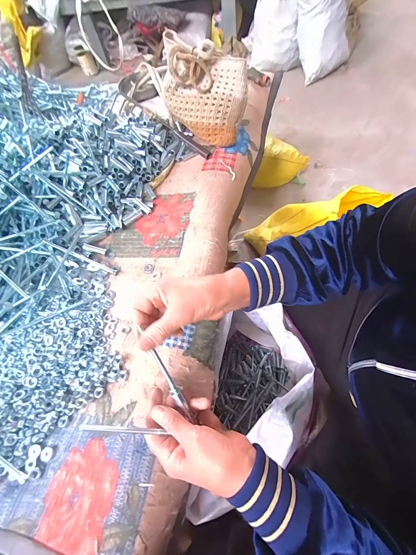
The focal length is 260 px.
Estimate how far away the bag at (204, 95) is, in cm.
58.1
